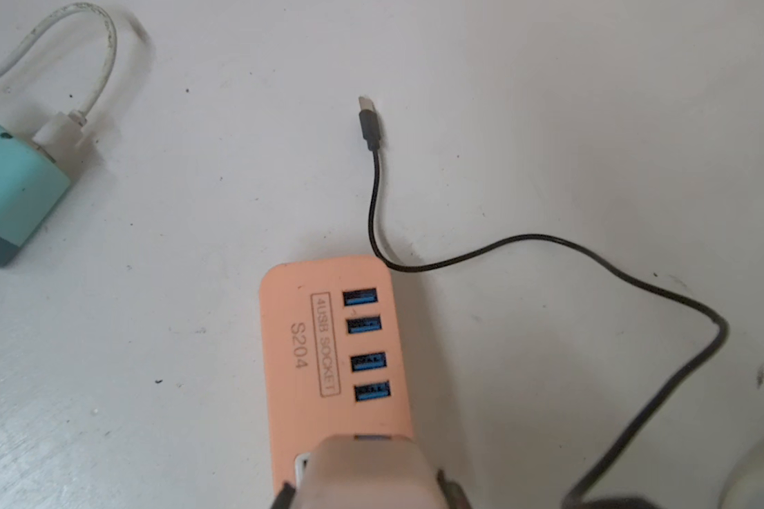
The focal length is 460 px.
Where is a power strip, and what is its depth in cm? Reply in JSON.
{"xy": [333, 361], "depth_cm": 16.5}
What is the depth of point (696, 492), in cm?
19.7
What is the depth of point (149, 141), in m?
0.21
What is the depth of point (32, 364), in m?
0.18
